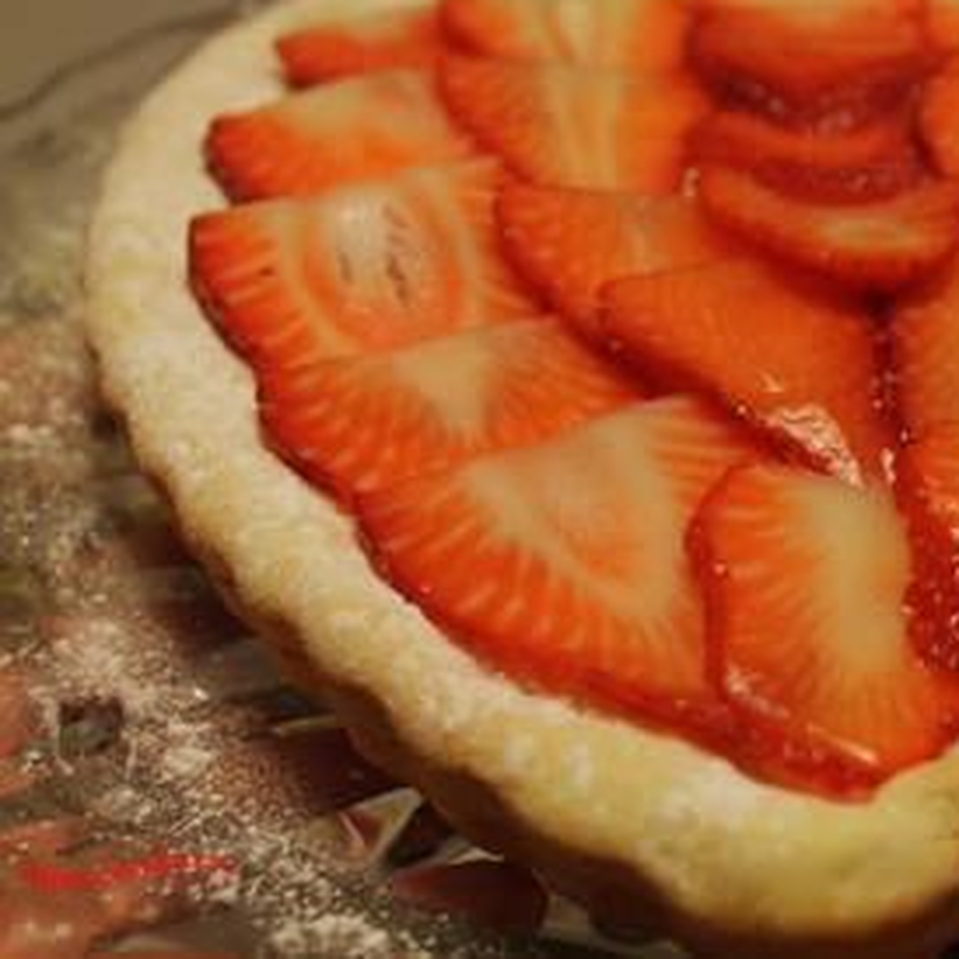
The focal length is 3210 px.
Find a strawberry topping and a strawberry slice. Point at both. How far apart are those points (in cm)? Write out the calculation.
Strawberry topping: at (810, 316), depth ≈ 33.3 cm
Strawberry slice: at (572, 558), depth ≈ 30.1 cm
Offset in the image plane ≈ 3.3 cm
Depth offset = 33.3 - 30.1 = 3.2 cm
Distance = sqrt(offset in the image plane^2 + depth offset^2) = sqrt(3.3^2 + 3.2^2) = 4.6 cm
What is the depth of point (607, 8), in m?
0.40
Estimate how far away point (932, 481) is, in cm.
30.5
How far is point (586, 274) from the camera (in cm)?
33.8
